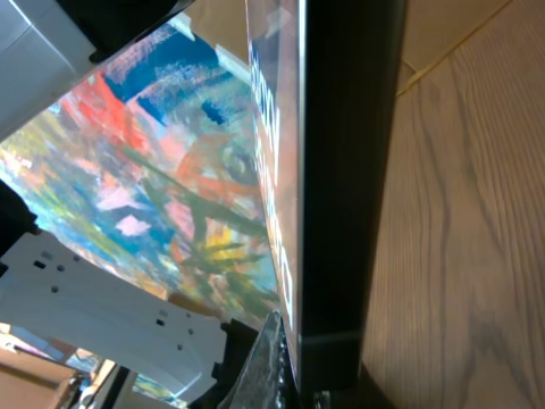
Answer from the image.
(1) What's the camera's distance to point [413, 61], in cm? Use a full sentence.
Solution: Looking through the camera, point [413, 61] is about 65.1 cm away.
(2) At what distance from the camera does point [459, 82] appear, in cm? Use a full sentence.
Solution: The depth of point [459, 82] is 54.9 cm.
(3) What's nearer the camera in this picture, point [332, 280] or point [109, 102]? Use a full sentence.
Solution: Comparing how far point [332, 280] and point [109, 102] are from the camera, the nearer is point [332, 280].
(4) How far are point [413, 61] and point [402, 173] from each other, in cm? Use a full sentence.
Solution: As the crow flies, point [413, 61] to point [402, 173] is 23.9 cm.
